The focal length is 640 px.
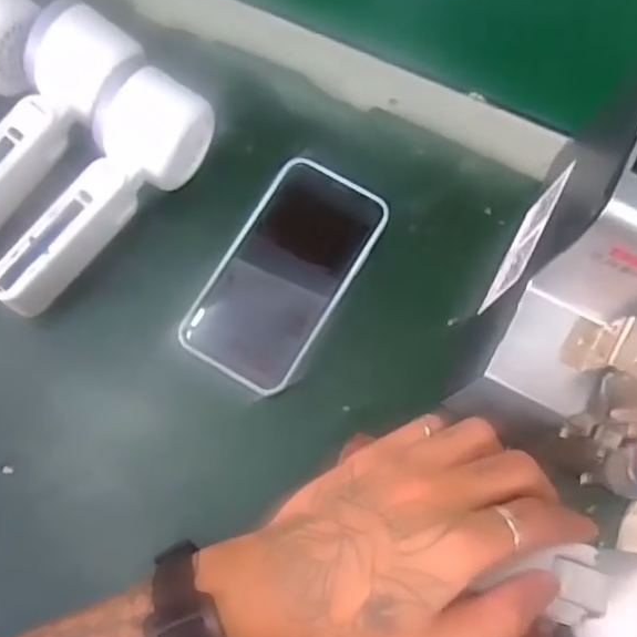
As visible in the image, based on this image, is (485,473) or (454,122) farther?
(454,122)

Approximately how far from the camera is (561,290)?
330 millimetres

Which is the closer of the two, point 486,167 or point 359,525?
point 359,525

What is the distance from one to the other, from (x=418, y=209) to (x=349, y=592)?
0.25 m

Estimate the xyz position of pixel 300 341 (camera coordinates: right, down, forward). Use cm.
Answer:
(-1.2, 1.5, 38.5)

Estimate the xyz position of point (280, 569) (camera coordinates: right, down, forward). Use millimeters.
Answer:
(-17, 114, 274)

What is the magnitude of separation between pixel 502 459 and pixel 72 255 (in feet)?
0.85

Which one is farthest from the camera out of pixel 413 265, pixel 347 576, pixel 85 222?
pixel 413 265

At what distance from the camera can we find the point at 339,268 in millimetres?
401

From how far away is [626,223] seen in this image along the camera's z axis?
0.906ft

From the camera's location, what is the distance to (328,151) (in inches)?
16.87

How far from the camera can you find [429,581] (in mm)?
260

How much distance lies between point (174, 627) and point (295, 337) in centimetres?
18.4

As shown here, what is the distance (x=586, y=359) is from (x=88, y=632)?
10.49 inches

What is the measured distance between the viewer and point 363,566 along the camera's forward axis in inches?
10.34

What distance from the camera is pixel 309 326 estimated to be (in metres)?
0.39

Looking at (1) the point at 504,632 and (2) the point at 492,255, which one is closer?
(1) the point at 504,632

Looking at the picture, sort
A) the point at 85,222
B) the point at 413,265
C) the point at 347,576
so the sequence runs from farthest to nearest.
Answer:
the point at 413,265 > the point at 85,222 > the point at 347,576

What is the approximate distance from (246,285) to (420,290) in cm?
11.3

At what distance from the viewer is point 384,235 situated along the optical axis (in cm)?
41.5

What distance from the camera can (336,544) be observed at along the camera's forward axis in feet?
0.89

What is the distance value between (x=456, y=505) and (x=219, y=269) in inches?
7.91

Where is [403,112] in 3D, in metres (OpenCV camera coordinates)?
(0.053, -0.131, 0.446)
